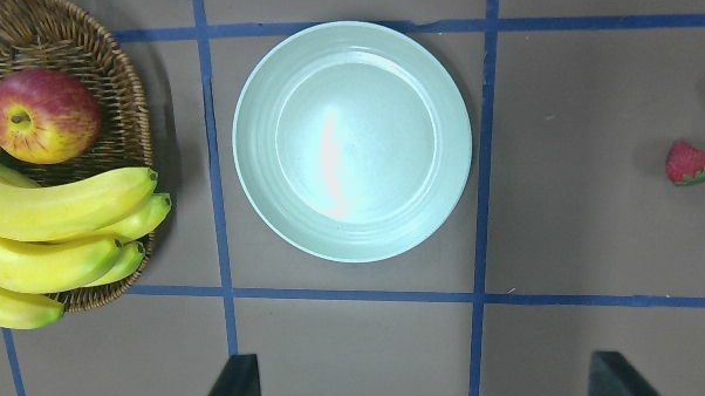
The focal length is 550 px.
measured fingertip distance to the plate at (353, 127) (millimetres) = 332
forward gripper travel left to the strawberry at (688, 164) (millimetres) = 289
finger alignment to the strawberry at (688, 164) (millimetres) = 221 to the right; 33 up
